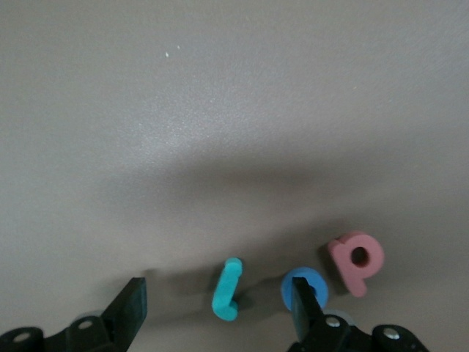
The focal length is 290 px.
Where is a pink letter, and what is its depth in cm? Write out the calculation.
Position in the image: (354, 269)
Edge pixels: (340, 272), (382, 251)
Apparent size = sqrt((382 - 340)^2 + (272 - 251)^2) = 47 px
Physical size ≈ 2.7 cm
Depth = focal length * physical size / apparent size = 290 * 2.7 / 47 = 16.7 cm
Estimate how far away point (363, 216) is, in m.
0.160
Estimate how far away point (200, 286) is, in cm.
16.3
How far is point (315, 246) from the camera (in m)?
0.161
